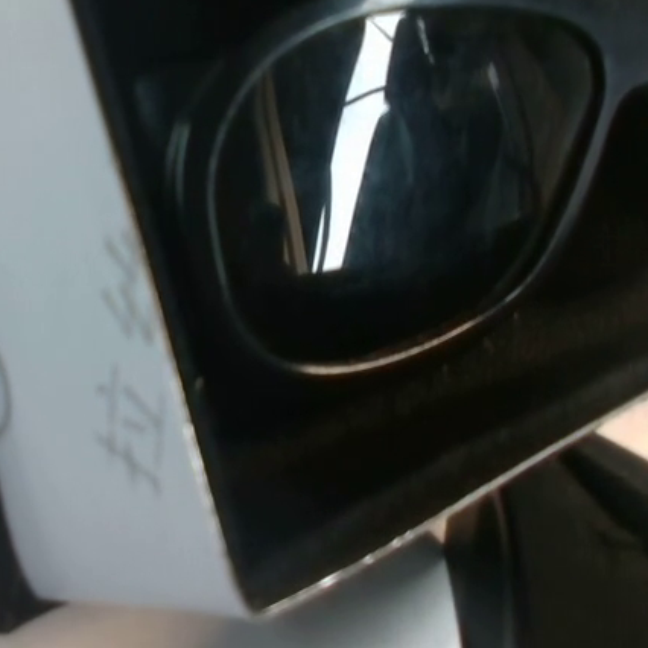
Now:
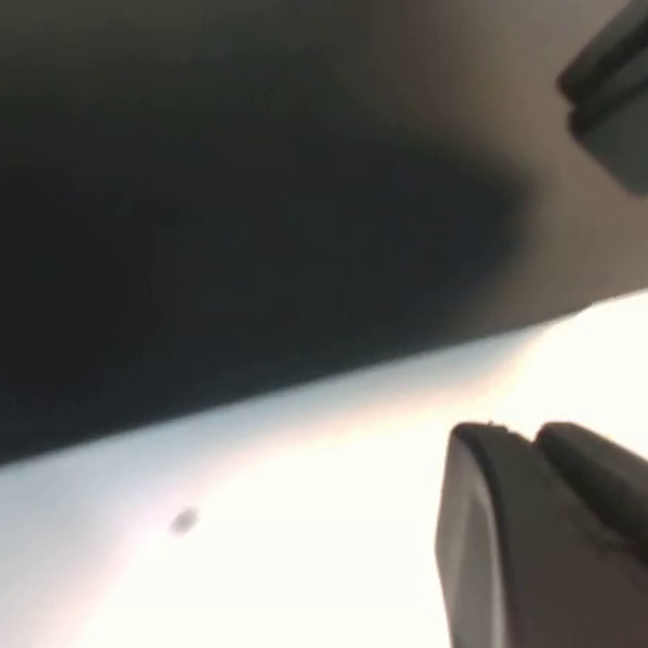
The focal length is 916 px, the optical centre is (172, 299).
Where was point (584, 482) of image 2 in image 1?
on the gripper
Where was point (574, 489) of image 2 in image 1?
on the gripper
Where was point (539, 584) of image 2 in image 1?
on the gripper
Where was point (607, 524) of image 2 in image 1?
on the gripper
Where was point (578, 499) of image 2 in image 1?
on the gripper
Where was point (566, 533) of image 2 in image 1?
on the gripper
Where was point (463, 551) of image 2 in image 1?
on the gripper
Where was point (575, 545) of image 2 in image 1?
on the gripper
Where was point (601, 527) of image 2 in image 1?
on the gripper
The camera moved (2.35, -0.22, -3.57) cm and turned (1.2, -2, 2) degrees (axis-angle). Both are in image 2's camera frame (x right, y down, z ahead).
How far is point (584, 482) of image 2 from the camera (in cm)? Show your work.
Same point in image 1: it moves with the camera, so can't triangulate
Depth by eye ≈ 9.5 cm
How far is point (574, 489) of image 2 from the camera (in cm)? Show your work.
Same point in image 1: it moves with the camera, so can't triangulate
Depth by eye ≈ 9.4 cm
